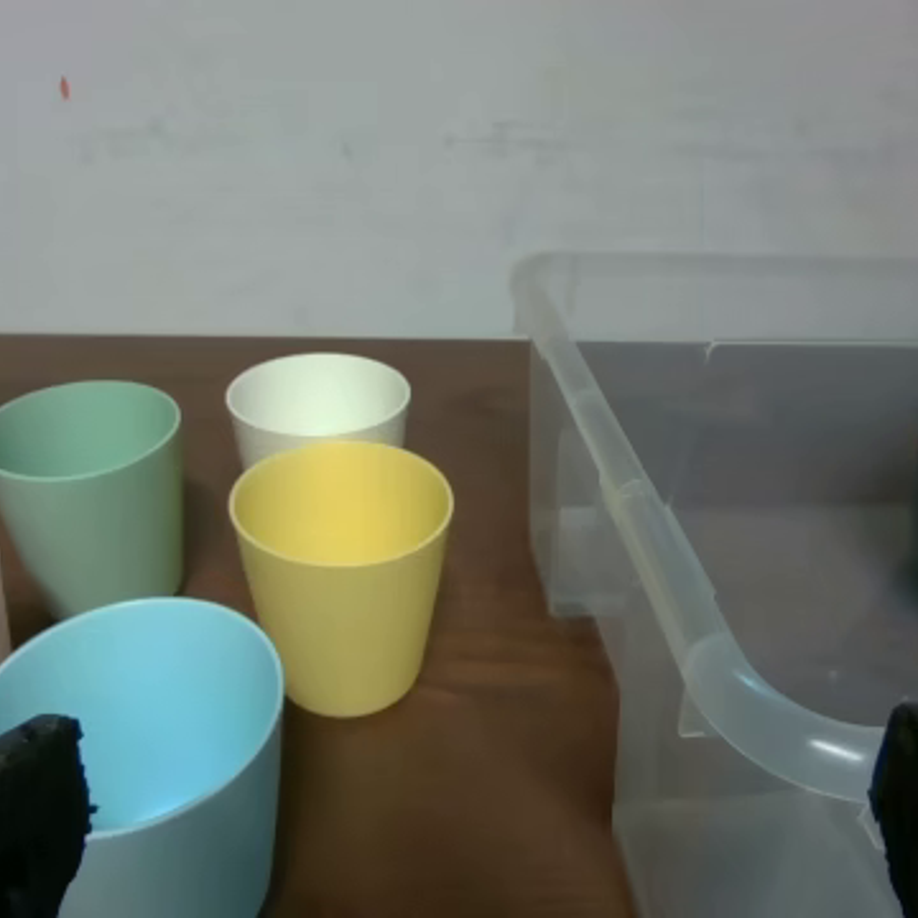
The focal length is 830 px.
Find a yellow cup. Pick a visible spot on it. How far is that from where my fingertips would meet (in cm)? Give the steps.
Where the fingertips would meet: pixel (457, 754), depth ≈ 9.5 cm
Yellow cup: pixel (342, 506), depth ≈ 32.9 cm
Ahead = object depth - fingertip depth = 32.9 - 9.5 = 23.4 cm
Right of the fingertips ≈ -4.8 cm
Down from the fingertips ≈ -1.6 cm
Straight-line distance = sqrt(ahead^2 + right^2 + down^2) = sqrt(23.4^2 + (-4.8)^2 + (-1.6)^2) = 23.9 cm
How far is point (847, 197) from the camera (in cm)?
56.4
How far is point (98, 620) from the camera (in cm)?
23.0
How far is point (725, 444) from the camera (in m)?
0.410
